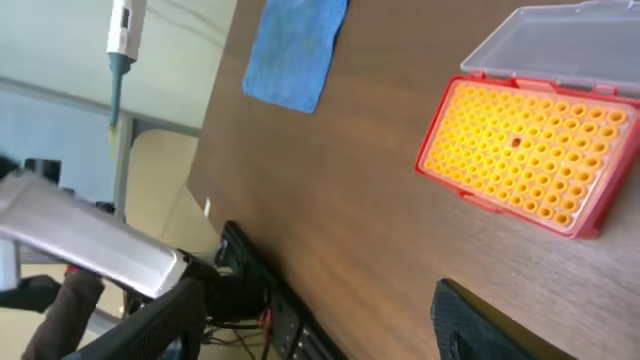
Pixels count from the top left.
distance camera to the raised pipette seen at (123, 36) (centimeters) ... 38.2
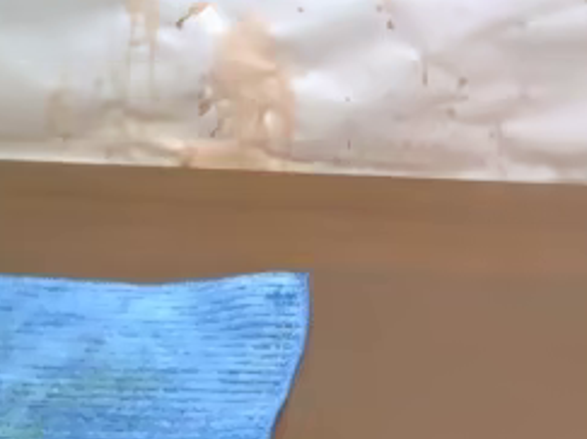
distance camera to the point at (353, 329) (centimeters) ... 43.1
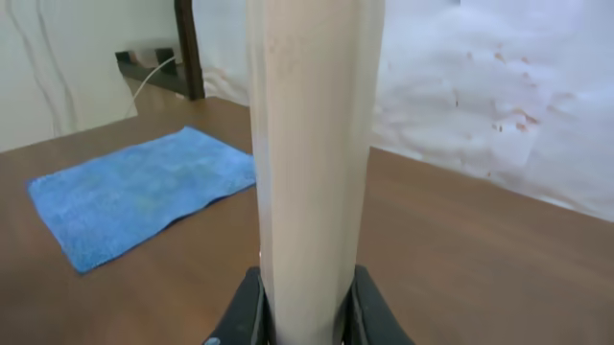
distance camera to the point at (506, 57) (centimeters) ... 41.4
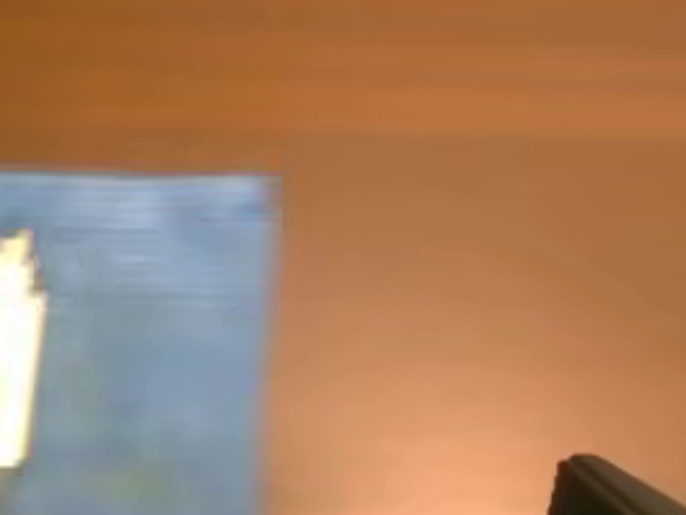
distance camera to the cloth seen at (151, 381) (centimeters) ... 50.6
